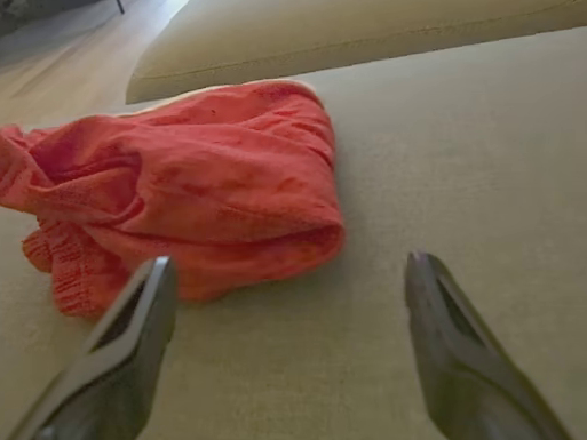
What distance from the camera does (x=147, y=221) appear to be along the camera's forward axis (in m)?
0.209

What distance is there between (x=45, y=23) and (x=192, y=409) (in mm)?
2786

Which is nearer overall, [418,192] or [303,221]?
[303,221]

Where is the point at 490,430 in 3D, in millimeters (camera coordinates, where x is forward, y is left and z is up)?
(72, -24, -26)

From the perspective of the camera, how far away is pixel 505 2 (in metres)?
0.548

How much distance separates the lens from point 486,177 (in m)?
0.257

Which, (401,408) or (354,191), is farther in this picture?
(354,191)

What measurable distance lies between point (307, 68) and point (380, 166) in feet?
1.140

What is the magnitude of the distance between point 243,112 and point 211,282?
11.0cm

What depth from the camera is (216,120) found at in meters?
0.291

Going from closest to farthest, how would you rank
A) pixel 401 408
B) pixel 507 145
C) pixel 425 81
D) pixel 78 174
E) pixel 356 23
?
1. pixel 401 408
2. pixel 78 174
3. pixel 507 145
4. pixel 425 81
5. pixel 356 23

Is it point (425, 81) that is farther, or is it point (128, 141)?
point (425, 81)

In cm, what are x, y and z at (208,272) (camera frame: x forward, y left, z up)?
(21.3, 3.1, -1.9)

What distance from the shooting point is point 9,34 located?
255.5 cm

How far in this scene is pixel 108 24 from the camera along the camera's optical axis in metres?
2.230

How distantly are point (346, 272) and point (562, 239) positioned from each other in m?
0.083

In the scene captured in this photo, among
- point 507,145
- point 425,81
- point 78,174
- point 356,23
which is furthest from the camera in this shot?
point 356,23

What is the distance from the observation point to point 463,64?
1.169 feet

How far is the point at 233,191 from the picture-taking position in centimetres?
20.7

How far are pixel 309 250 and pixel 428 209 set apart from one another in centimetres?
6.5

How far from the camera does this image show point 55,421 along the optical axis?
7.5cm

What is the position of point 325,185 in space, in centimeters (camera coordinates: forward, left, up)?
(22.3, -1.3, 1.4)

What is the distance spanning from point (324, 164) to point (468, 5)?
402mm
